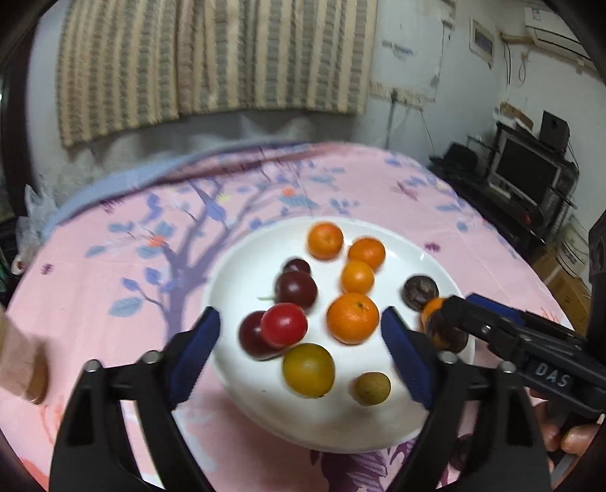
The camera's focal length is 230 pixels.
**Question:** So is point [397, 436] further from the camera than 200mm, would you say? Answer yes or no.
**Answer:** No.

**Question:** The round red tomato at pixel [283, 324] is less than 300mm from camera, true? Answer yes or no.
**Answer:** Yes.

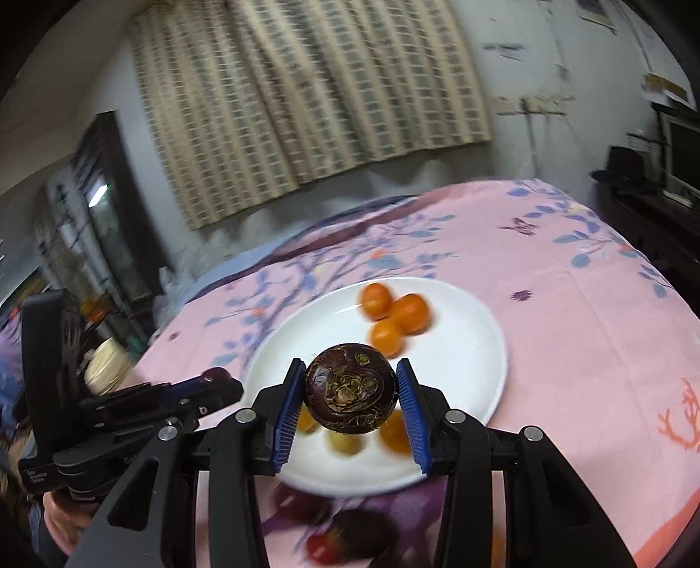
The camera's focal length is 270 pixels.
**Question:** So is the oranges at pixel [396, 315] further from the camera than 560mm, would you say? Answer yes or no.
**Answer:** No.

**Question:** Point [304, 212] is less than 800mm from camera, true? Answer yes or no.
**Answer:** No.

